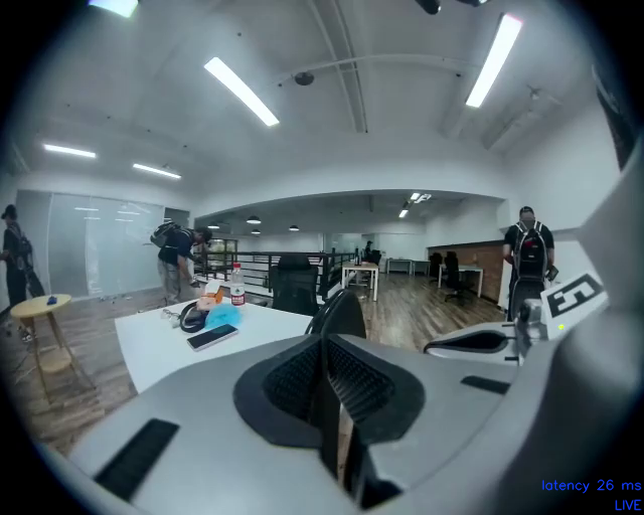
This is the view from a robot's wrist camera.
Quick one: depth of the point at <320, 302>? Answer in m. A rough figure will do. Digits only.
2.9
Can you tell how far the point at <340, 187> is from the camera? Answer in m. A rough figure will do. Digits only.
2.7
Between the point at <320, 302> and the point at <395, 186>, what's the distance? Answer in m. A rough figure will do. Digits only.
2.6
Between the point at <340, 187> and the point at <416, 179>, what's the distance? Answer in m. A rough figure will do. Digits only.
1.4
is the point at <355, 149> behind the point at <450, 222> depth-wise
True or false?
False
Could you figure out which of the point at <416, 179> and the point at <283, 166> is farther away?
point at <283, 166>
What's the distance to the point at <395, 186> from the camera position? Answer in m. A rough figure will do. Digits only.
2.4
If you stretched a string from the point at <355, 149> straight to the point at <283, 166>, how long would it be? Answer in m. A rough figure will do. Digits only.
1.6
